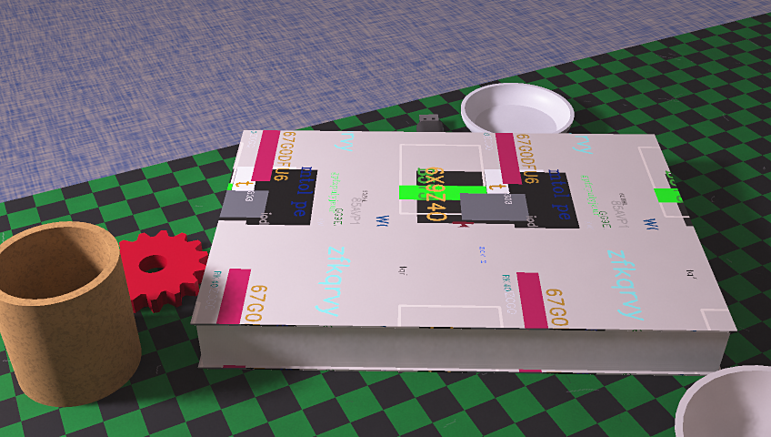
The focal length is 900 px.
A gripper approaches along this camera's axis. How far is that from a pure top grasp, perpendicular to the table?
Around 53°

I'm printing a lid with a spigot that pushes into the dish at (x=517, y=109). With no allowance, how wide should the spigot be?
Around 2.6 in

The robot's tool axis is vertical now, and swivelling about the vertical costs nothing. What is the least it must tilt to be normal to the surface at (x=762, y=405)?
Around 43°

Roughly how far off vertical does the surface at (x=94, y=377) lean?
Around 0°

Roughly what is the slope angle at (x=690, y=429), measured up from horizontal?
Around 54°

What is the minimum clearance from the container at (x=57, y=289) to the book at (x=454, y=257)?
Around 1.1 in

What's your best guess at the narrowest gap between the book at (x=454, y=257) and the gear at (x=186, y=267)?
Around 0.2 in

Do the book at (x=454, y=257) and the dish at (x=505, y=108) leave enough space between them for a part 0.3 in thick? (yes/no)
Yes

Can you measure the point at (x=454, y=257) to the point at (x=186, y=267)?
Around 5.2 in

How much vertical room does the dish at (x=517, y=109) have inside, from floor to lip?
Around 0.4 in

